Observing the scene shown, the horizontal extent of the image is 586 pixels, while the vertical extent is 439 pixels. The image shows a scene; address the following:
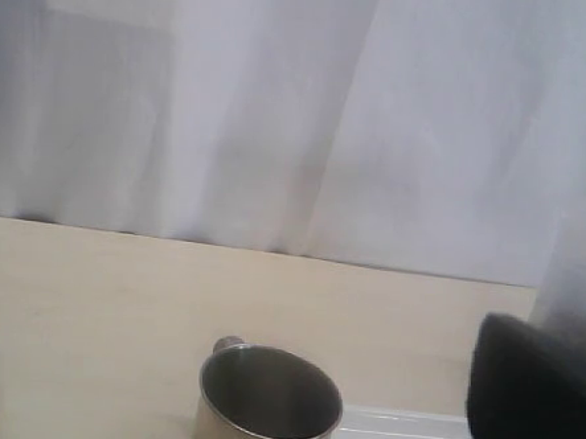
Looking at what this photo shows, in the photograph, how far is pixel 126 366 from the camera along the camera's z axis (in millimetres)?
480

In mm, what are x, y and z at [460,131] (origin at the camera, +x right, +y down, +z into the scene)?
(174, -92, 698)

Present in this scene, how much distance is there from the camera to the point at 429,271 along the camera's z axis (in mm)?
765

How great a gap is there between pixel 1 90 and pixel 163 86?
0.499 feet

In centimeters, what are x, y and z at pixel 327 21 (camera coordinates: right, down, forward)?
(3.3, -19.0, 62.9)

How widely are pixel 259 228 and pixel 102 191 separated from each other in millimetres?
172

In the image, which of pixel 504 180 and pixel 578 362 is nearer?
pixel 578 362

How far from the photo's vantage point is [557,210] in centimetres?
75.8

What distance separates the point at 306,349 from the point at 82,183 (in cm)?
28.5

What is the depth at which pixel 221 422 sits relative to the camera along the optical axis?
1.097 ft

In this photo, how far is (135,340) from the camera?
1.681 feet

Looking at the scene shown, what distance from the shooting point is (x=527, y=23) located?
663 millimetres

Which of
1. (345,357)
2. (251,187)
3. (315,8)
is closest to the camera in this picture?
(345,357)

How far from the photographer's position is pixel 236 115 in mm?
649

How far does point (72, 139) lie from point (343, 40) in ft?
0.930

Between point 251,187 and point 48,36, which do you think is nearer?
point 48,36

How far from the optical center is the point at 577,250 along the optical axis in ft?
1.790

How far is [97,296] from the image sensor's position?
56.0 centimetres

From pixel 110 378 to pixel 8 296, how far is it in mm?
134

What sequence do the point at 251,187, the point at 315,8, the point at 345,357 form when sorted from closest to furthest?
the point at 345,357, the point at 315,8, the point at 251,187

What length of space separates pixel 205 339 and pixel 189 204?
18.8 cm

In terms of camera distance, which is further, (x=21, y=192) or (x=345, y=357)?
(x=21, y=192)

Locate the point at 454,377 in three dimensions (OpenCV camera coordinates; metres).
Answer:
(0.137, 0.135, 0.574)
